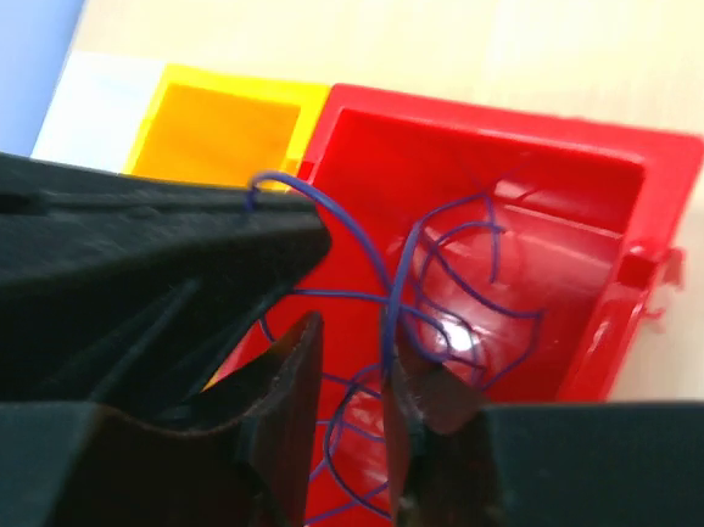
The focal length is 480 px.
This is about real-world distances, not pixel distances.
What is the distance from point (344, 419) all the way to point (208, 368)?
130 mm

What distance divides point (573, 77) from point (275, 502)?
205 millimetres

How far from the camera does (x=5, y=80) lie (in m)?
0.543

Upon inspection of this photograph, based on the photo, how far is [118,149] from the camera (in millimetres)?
348

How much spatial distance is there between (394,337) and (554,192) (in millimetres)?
92

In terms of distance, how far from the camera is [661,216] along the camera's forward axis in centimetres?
10.8

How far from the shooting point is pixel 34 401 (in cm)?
8.6

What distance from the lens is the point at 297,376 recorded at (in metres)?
0.109

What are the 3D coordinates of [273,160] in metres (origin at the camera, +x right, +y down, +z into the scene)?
(-0.049, -0.064, 0.301)

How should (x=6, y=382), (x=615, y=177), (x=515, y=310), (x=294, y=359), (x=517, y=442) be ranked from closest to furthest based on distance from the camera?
(x=517, y=442) → (x=6, y=382) → (x=294, y=359) → (x=615, y=177) → (x=515, y=310)

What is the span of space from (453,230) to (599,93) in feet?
0.276

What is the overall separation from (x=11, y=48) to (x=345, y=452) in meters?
0.593

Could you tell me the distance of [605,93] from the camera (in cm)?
19.7

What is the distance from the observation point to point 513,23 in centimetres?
22.9

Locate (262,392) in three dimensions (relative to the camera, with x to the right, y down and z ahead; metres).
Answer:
(-0.016, 0.023, 0.086)

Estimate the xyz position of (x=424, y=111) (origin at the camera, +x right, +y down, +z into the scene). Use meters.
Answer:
(0.023, -0.049, 0.154)

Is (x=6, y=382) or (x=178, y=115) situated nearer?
(x=6, y=382)

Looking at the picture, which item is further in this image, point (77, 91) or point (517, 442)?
point (77, 91)

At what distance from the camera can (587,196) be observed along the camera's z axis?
155 mm

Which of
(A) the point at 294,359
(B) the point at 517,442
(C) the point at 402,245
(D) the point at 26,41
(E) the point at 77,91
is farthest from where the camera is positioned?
(D) the point at 26,41

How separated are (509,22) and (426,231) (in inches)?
4.37

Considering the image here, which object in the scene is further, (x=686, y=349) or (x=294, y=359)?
(x=686, y=349)

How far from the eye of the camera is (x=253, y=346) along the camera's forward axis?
0.179 m
